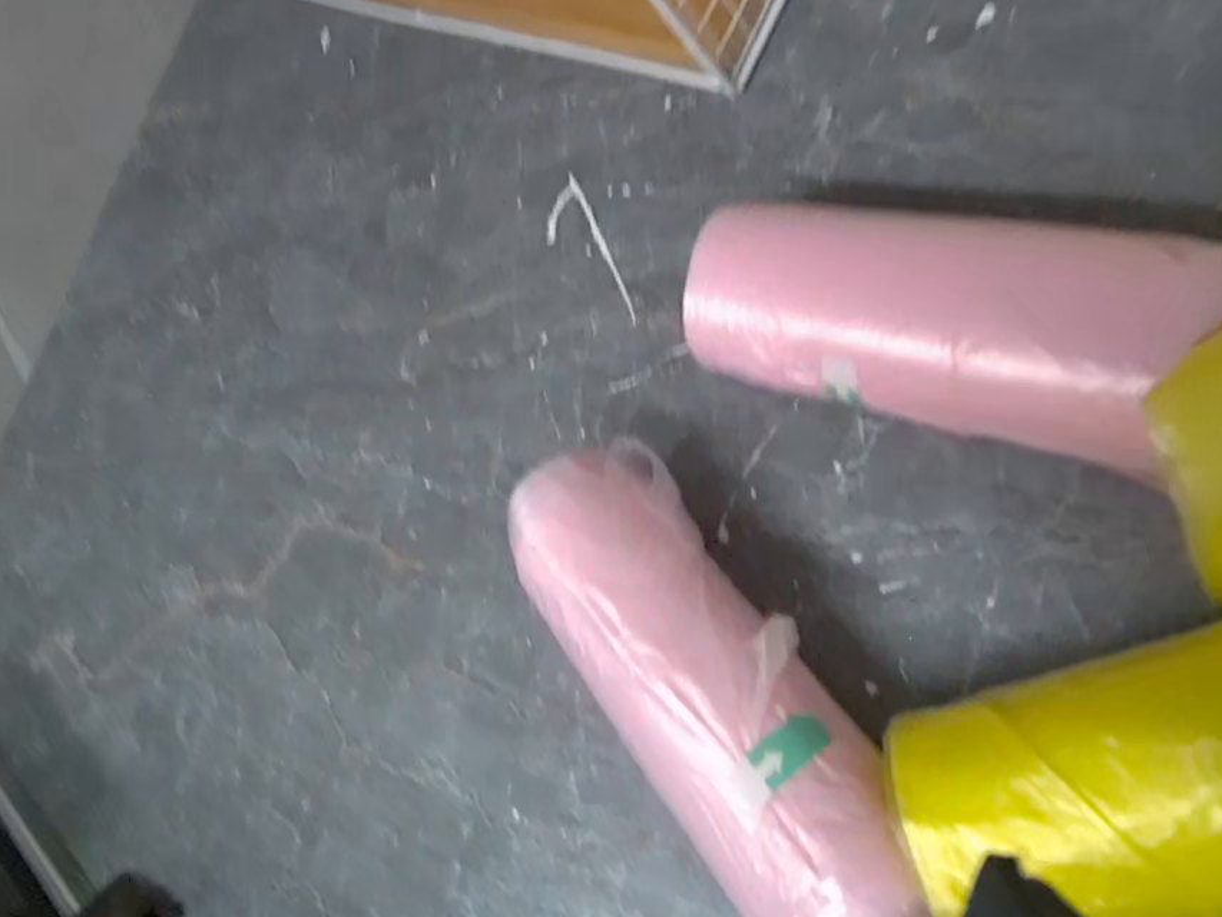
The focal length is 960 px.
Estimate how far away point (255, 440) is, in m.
0.434
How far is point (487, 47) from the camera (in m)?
0.427
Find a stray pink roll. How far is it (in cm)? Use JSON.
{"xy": [759, 764], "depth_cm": 22.7}
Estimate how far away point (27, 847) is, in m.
0.437
